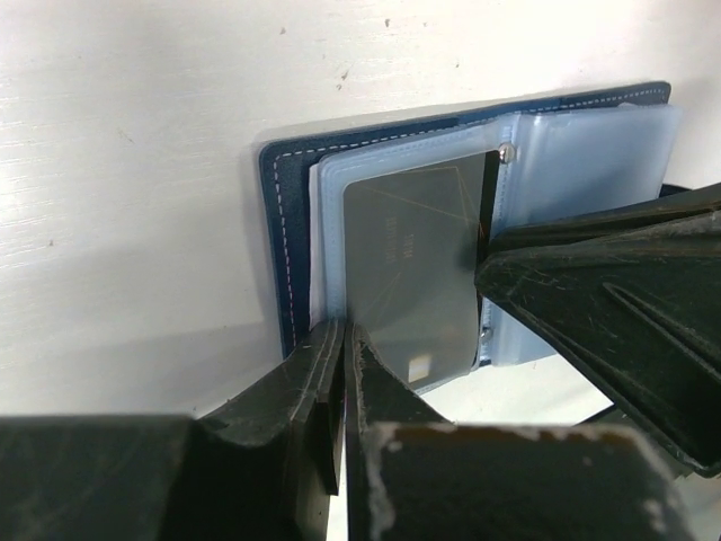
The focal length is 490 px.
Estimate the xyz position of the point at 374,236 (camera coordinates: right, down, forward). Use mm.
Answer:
(4, -10, 142)

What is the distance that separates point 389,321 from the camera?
15.8 centimetres

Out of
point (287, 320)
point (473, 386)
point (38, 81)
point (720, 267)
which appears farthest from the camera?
point (473, 386)

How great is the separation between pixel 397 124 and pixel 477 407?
135 mm

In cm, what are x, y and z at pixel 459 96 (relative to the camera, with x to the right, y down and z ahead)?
(2.9, -5.1, 14.4)

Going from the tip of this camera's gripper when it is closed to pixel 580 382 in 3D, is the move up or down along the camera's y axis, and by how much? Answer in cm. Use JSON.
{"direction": "down", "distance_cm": 4.0}

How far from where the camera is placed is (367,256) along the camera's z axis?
144mm

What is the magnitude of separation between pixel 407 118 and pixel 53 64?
0.09m

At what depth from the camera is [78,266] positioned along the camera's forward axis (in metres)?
0.11

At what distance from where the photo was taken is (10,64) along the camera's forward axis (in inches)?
3.64

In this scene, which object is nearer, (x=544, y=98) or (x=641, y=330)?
(x=641, y=330)

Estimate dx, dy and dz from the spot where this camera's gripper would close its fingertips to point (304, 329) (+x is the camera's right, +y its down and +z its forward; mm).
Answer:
(-12, 0, -1)

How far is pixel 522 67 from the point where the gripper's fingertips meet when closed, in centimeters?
9.8

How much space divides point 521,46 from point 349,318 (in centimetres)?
9.7

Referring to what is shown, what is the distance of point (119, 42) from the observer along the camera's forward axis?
0.326 feet

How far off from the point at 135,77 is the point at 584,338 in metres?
0.13

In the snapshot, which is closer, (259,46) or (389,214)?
(259,46)

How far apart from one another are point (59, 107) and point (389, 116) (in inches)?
3.12

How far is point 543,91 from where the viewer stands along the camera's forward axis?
15.8cm

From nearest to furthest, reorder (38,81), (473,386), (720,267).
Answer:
1. (38,81)
2. (720,267)
3. (473,386)

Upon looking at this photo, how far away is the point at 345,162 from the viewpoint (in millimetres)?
129

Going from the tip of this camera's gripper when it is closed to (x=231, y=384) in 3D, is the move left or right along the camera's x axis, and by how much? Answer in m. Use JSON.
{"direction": "left", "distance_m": 0.034}

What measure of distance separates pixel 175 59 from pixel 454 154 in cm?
7.9

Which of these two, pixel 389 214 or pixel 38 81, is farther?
pixel 389 214

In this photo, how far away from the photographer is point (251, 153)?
0.12m

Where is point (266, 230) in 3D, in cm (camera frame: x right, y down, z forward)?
(-2.5, -1.1, 13.2)

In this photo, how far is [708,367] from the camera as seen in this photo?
126 millimetres
